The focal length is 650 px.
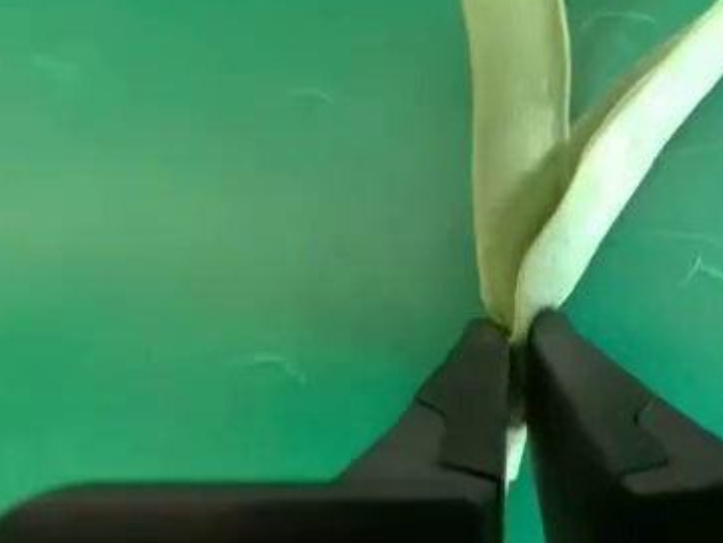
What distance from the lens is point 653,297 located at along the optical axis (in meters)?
0.10

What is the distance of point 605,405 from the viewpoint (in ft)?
0.23

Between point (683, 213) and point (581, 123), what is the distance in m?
0.02

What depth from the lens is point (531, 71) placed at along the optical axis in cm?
10.0

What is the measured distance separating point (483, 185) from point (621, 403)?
0.04 m

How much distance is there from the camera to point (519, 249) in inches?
3.98

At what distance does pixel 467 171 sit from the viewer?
109mm

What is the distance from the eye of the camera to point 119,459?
0.13 meters

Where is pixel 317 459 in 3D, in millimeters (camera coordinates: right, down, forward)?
(-7, 33, 120)

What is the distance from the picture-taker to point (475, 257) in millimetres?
108

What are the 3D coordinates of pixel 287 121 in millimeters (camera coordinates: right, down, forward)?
(-13, -28, 121)

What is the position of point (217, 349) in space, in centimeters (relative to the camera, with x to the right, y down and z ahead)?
(-2.6, 1.4, 12.4)

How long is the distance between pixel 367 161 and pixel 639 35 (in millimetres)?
51

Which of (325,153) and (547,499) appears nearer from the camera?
(547,499)

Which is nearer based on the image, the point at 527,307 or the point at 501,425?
the point at 501,425

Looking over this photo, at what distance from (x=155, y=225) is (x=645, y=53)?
3.67 inches

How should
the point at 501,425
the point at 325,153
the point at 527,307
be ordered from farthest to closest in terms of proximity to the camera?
the point at 325,153 > the point at 527,307 > the point at 501,425

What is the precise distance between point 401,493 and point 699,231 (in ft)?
0.27

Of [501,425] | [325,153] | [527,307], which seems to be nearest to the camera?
[501,425]

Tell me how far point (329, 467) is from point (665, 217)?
0.237ft

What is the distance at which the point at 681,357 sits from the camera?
0.10 metres

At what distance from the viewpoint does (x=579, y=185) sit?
96mm

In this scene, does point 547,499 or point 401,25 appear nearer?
point 547,499
